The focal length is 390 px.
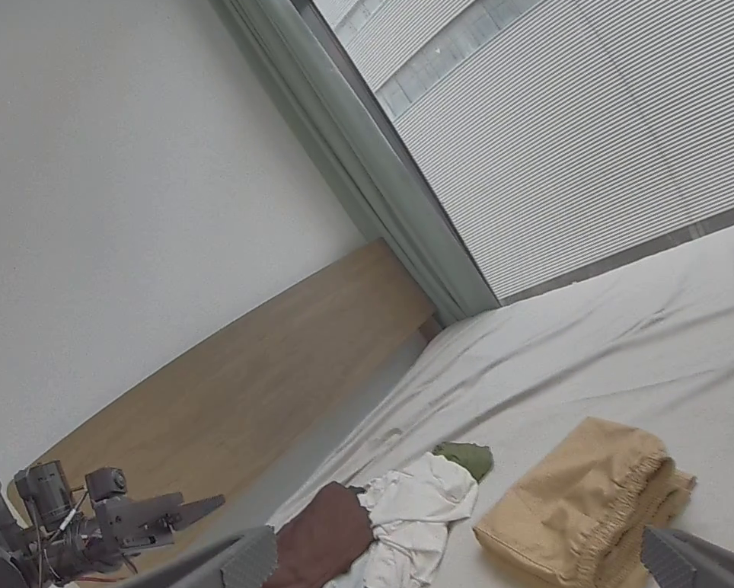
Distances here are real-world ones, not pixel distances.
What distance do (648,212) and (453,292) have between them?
79.0cm

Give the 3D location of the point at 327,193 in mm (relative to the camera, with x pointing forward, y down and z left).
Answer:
(1675, -419, 171)

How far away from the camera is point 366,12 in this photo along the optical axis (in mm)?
1436

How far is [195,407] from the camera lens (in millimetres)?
1040

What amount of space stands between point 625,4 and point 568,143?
480 millimetres

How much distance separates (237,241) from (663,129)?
141.5cm

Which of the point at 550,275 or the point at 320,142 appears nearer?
the point at 550,275

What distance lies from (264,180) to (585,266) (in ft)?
4.05

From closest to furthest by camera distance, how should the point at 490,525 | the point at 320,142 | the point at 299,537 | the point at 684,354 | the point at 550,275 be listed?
the point at 490,525, the point at 684,354, the point at 299,537, the point at 550,275, the point at 320,142

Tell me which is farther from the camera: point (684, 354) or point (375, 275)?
point (375, 275)

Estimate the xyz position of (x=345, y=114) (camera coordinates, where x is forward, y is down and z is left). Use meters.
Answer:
(1.456, -0.674, 0.099)

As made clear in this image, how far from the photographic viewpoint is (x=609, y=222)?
1.15 m

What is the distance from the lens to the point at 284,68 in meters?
1.52

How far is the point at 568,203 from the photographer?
4.007ft

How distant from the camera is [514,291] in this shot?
58.41 inches

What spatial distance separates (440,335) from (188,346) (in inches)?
36.53

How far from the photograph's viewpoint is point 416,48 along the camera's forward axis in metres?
1.36

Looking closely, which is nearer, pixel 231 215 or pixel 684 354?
pixel 684 354

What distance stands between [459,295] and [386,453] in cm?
80.7

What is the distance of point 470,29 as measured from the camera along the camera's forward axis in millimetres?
1201

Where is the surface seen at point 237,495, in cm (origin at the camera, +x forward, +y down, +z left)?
(99.0, 52.9, 37.1)

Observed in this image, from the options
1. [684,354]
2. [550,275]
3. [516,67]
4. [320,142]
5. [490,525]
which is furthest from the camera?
[320,142]

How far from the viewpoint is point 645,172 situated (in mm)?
1015
